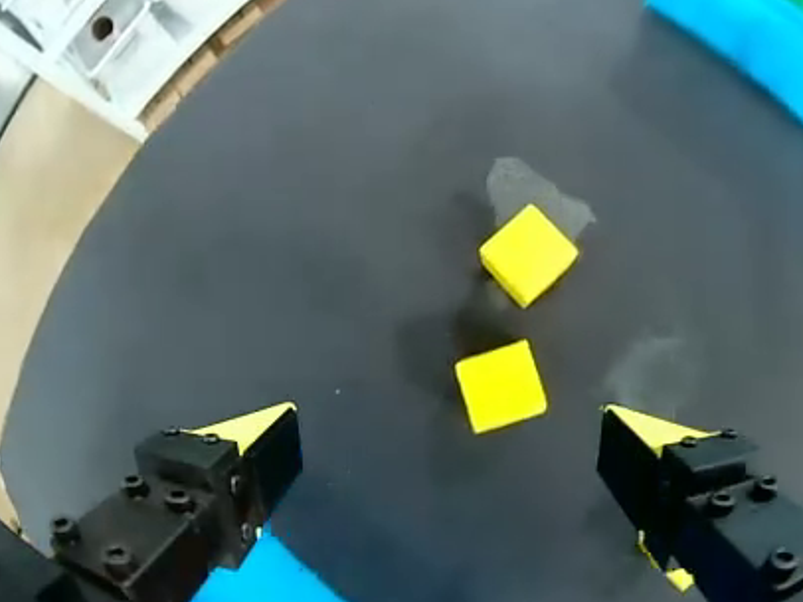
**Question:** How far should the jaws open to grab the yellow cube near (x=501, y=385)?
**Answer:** ~0.032 meters.

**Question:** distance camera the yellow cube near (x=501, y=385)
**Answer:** ~0.160 meters.

